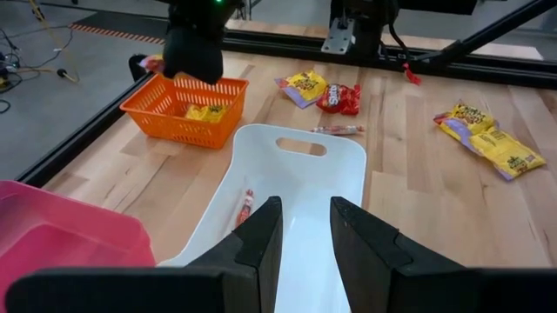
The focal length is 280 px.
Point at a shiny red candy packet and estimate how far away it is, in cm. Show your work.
Location: (339, 101)
Endpoints: (321, 96), (360, 100)
Apparent size = √((360 − 321)² + (100 − 96)²) = 39 px
True size ≈ 6.4 cm
Depth = focal length × true size / apparent size = 280 × 6.4 / 39 = 45.9 cm
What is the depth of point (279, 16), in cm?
309.4
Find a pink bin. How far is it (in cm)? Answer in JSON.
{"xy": [61, 231], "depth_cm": 31.2}
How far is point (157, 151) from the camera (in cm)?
40.3
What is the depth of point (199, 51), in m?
0.29
